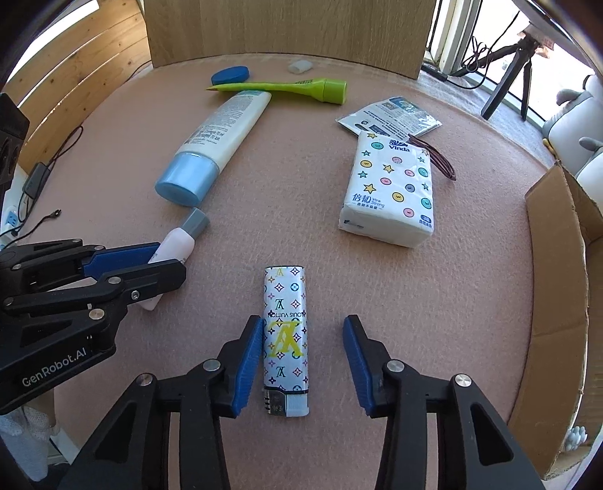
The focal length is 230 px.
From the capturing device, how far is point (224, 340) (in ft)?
0.405

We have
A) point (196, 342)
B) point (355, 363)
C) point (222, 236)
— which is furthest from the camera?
point (222, 236)

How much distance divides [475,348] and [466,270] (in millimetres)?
55

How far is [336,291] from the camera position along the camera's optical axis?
0.433 ft

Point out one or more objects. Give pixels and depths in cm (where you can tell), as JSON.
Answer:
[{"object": "bottle", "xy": [181, 238], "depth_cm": 12.9}, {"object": "patterned silver lighter", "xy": [286, 339], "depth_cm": 11.1}, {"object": "tissue pack", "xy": [388, 189], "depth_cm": 12.2}, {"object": "cardboard box", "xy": [558, 264]}]

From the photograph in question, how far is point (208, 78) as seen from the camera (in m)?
0.239

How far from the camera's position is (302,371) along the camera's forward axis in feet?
0.350

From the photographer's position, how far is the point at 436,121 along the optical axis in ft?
0.606

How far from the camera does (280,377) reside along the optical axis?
0.105 m

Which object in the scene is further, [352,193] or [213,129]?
[213,129]

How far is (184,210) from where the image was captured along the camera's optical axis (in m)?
0.155

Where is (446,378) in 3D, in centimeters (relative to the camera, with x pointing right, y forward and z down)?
(8.9, 11.0, 7.2)

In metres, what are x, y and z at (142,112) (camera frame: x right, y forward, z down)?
(-0.231, 0.223, -0.215)

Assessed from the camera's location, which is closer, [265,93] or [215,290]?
[215,290]

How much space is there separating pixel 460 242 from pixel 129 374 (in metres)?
0.253

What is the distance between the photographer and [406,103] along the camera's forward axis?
19.0 cm

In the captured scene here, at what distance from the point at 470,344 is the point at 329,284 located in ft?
0.341

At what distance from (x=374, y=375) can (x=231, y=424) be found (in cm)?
9.2
